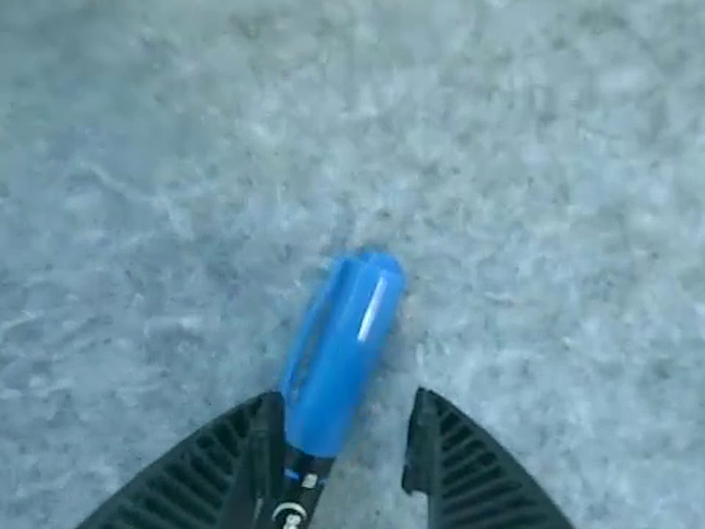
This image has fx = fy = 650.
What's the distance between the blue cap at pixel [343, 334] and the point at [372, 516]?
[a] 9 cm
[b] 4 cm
b
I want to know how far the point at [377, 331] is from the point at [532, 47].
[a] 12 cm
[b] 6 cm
b
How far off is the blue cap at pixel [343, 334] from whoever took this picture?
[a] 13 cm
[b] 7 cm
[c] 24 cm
a
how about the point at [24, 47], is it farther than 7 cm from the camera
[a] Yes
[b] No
a
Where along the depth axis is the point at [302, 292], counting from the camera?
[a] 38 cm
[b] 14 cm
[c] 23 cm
b
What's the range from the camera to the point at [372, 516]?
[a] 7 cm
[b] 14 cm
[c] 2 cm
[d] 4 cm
b
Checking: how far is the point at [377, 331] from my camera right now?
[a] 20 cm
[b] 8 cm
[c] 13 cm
c
